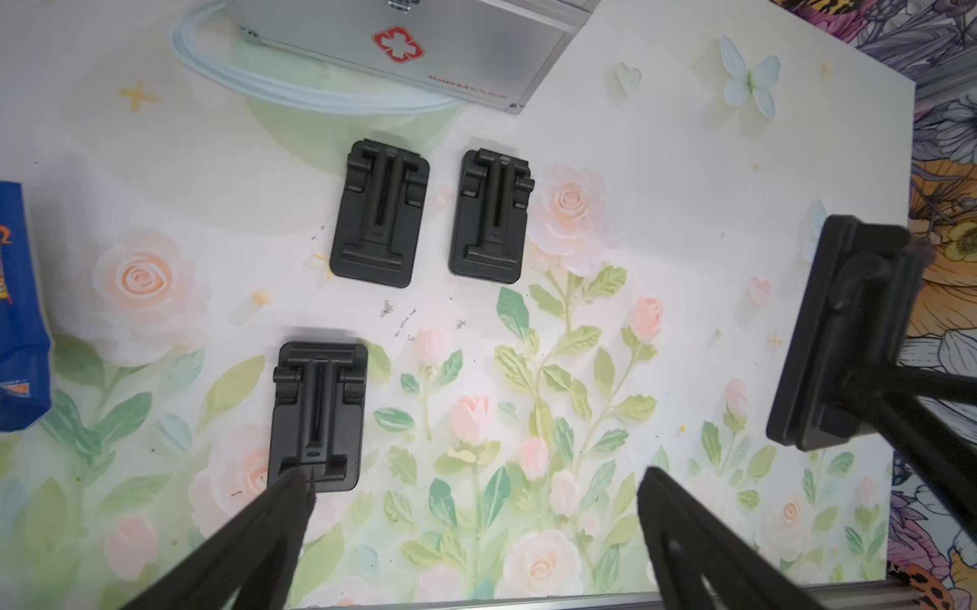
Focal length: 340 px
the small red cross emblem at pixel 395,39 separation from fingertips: 303 mm
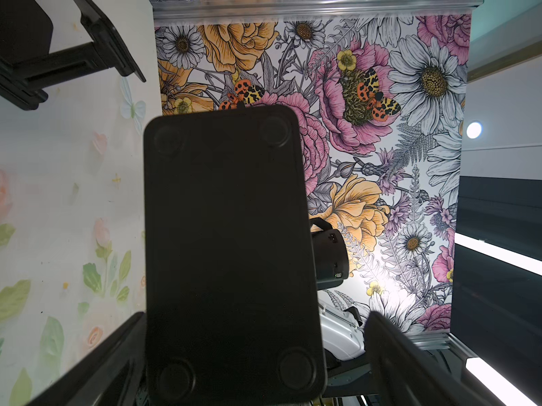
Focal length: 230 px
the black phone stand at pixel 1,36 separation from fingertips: 333 mm
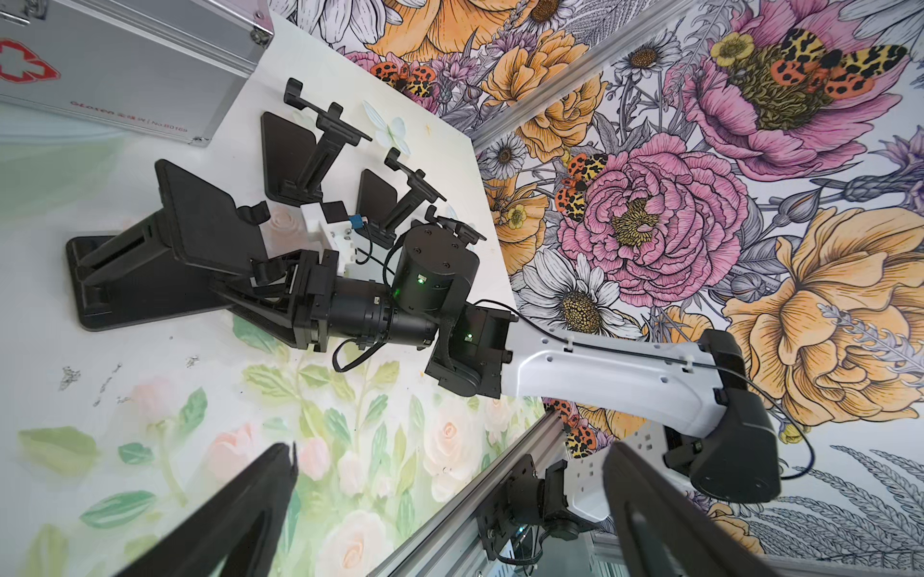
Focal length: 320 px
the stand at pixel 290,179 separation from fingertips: 408 mm
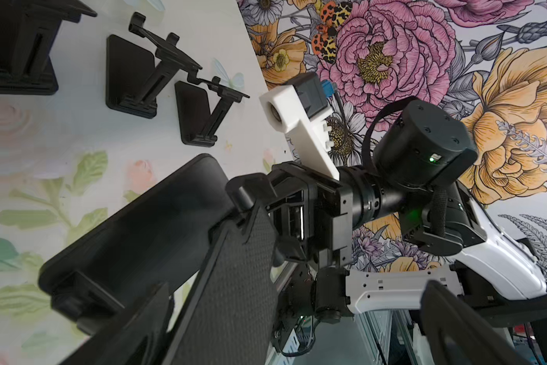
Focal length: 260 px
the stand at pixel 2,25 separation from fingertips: 426 mm
